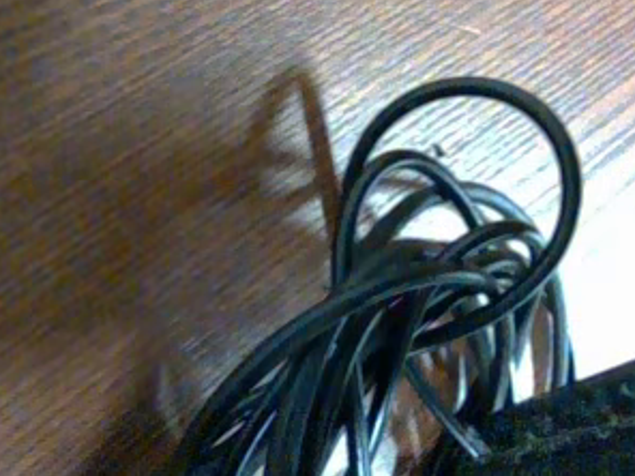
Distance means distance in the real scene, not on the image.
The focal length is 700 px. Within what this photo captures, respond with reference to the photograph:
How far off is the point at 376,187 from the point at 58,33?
0.07m

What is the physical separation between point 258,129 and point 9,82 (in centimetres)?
4.3

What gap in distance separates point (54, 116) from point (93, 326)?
3.4cm

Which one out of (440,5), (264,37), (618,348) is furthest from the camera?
(618,348)

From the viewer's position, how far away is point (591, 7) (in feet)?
0.61

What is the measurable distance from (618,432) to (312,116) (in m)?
0.08

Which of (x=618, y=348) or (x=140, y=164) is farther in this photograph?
(x=618, y=348)

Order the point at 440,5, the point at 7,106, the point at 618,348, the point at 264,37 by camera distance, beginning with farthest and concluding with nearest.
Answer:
1. the point at 618,348
2. the point at 440,5
3. the point at 264,37
4. the point at 7,106

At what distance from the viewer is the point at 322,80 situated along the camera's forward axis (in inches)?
5.40

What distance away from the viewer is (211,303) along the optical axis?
125 millimetres

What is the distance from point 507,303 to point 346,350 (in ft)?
0.12

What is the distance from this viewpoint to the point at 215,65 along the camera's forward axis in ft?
0.41

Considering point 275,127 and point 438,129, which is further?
point 438,129

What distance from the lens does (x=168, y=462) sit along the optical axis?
4.34 inches

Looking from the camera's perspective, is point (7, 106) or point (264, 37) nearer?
point (7, 106)

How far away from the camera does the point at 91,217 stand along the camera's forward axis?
0.367 ft

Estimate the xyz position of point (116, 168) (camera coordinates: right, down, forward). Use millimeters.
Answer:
(-33, -11, 114)

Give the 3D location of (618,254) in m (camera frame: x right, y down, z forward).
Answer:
(0.086, 0.005, 0.200)

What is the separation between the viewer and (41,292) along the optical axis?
4.24 inches

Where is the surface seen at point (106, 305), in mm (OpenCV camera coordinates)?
(-35, 11, 114)

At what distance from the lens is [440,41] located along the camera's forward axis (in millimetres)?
155

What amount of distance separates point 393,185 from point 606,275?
0.278 feet

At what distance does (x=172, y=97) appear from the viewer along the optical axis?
0.392ft
